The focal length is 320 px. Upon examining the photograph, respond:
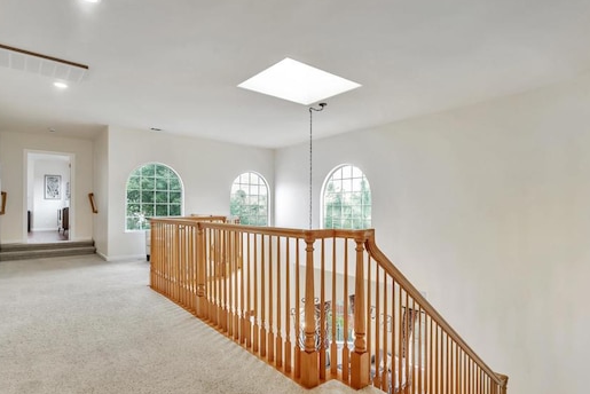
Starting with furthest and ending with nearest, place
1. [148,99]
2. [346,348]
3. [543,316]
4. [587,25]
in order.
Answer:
[148,99]
[543,316]
[587,25]
[346,348]

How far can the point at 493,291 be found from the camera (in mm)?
4154

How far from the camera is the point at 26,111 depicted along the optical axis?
5292mm

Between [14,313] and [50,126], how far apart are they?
4424 mm

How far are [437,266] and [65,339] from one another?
464cm

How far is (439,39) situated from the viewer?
9.15ft

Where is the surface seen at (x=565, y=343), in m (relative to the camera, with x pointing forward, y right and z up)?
(3.41, 3.02, -1.63)

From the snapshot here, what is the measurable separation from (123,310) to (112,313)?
0.31 feet

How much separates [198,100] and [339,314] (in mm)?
5828

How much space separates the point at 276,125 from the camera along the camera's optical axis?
232 inches

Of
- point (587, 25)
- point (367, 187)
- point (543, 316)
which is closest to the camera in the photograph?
point (587, 25)

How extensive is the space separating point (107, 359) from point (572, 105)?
16.7ft

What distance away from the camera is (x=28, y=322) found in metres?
2.87

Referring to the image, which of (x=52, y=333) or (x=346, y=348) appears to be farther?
(x=52, y=333)

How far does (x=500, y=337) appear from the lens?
4004 mm

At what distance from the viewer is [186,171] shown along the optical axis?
704 centimetres

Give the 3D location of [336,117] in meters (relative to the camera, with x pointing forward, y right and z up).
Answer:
(5.31, 0.69, 1.30)

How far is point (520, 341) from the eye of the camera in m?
3.80

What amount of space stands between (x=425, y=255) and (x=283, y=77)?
3448 millimetres

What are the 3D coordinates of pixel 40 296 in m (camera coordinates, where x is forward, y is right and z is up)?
(3.72, -2.94, -1.16)

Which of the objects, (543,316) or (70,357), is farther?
(543,316)

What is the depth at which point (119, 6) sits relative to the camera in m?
2.43
